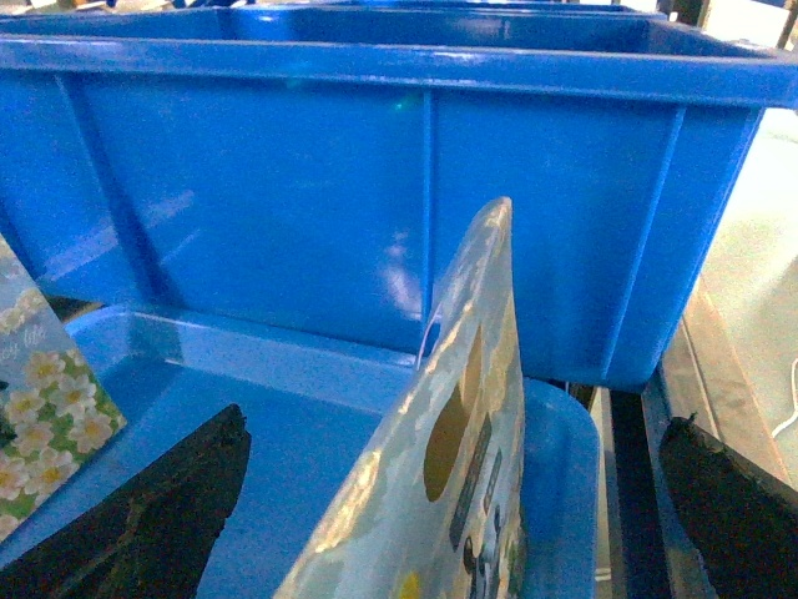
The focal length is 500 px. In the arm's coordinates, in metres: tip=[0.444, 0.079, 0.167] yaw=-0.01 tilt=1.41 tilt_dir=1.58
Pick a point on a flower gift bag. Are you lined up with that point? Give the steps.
Flower gift bag: at (455, 463)
Going straight down, the gripper lands at: (455, 424)
Offset right in the picture: about -0.001 m
Offset up in the picture: about -0.002 m
Picture right, in the arm's axes = (cos(yaw), sin(yaw)) = (cos(-0.01), sin(-0.01)) = (1.000, -0.010)
Picture up, in the arm's axes = (-sin(yaw), cos(yaw)) = (0.010, 1.000)
Move = offset right * picture right + offset up * picture up = -0.001 * (1.000, -0.010) + (-0.002) * (0.010, 1.000) = (-0.001, -0.002) m
Target = tip + move = (0.444, 0.079) + (-0.001, -0.002) = (0.443, 0.077) m
Length of the move = sqrt((-0.001)^2 + (-0.002)^2) = 0.002 m
Lined up (within 0.02 m)? 0.002 < 0.02, so yes
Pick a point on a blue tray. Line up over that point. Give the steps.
Blue tray: at (251, 399)
Going straight down, the gripper lands at: (455, 424)
Offset right in the picture: about -0.118 m
Offset up in the picture: about 0.129 m
Picture right, in the arm's axes = (cos(yaw), sin(yaw)) = (cos(-0.01), sin(-0.01)) = (1.000, -0.010)
Picture up, in the arm's axes = (-sin(yaw), cos(yaw)) = (0.010, 1.000)
Move = offset right * picture right + offset up * picture up = -0.118 * (1.000, -0.010) + 0.129 * (0.010, 1.000) = (-0.117, 0.130) m
Target = tip + move = (0.444, 0.079) + (-0.117, 0.130) = (0.327, 0.209) m
Length of the move = sqrt((-0.117)^2 + 0.130^2) = 0.175 m
Lined up to begin with (within 0.02 m)? 0.175 >= 0.02, so no
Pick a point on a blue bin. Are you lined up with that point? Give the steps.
Blue bin: at (375, 187)
Going straight down, the gripper lands at: (455, 424)
Offset right in the picture: about -0.031 m
Offset up in the picture: about 0.159 m
Picture right, in the arm's axes = (cos(yaw), sin(yaw)) = (cos(-0.01), sin(-0.01)) = (1.000, -0.010)
Picture up, in the arm's axes = (-sin(yaw), cos(yaw)) = (0.010, 1.000)
Move = offset right * picture right + offset up * picture up = -0.031 * (1.000, -0.010) + 0.159 * (0.010, 1.000) = (-0.029, 0.159) m
Target = tip + move = (0.444, 0.079) + (-0.029, 0.159) = (0.415, 0.238) m
Length of the move = sqrt((-0.029)^2 + 0.159^2) = 0.162 m
Lined up (within 0.02 m)? 0.162 >= 0.02, so no
